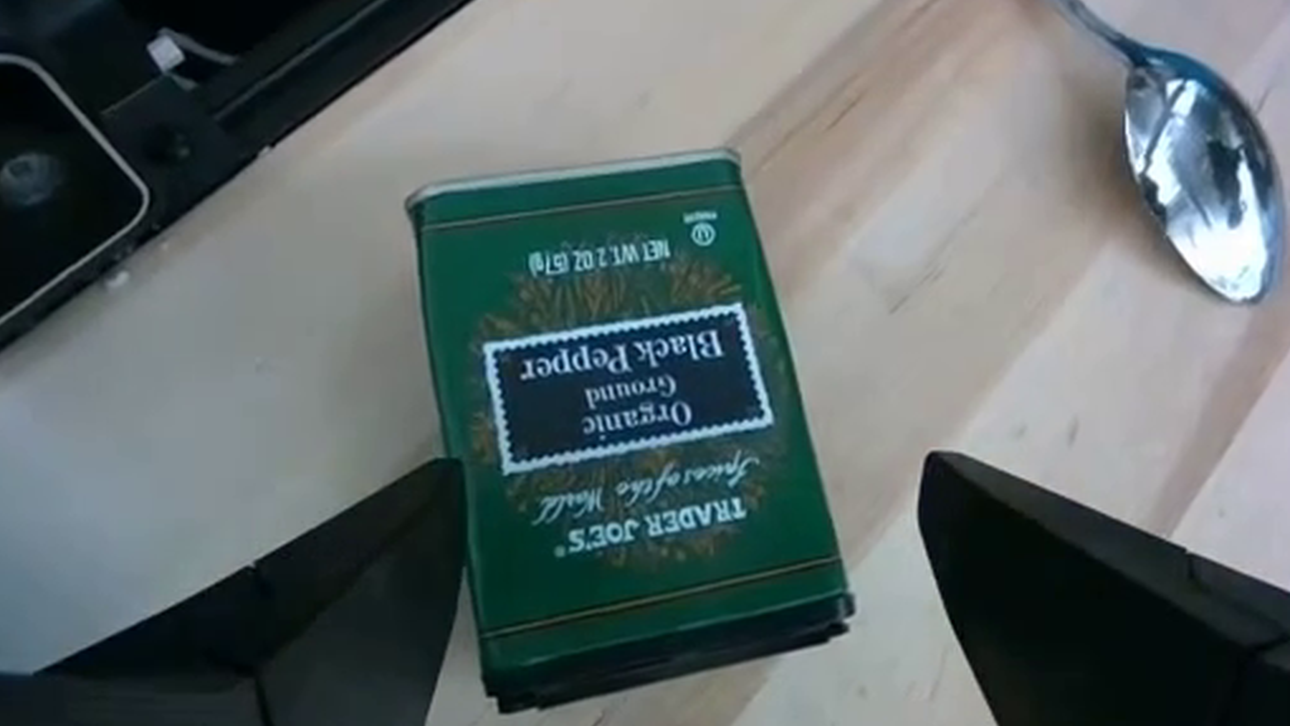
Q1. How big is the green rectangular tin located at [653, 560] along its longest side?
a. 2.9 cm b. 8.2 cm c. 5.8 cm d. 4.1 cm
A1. b. 8.2 cm

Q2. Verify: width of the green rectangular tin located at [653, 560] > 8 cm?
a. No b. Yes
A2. a. No

